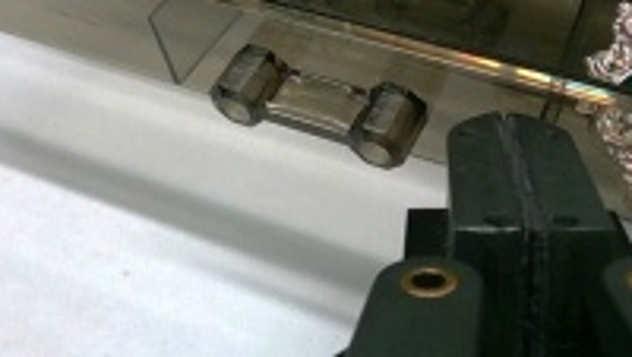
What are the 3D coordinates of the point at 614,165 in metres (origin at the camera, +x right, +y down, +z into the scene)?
(0.042, -0.002, 0.091)

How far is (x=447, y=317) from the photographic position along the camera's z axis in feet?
0.212

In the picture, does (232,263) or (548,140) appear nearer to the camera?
(548,140)

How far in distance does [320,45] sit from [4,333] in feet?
0.298

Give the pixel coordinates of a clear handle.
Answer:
(317,105)

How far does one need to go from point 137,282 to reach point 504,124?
0.090m

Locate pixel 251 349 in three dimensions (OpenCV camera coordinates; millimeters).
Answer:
(-12, 33, 140)

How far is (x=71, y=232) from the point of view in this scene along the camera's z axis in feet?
0.534

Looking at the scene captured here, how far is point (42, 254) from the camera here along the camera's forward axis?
0.526ft

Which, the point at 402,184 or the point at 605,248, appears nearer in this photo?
the point at 605,248

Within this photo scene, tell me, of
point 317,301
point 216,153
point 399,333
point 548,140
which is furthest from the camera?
point 216,153

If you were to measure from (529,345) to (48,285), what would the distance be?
0.363ft

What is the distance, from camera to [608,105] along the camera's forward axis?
0.281ft

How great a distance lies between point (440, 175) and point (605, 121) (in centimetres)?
7.3

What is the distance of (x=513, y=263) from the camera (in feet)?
0.247

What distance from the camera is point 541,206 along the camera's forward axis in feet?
0.255

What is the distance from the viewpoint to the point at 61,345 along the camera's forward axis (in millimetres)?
147

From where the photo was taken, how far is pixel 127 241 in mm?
159
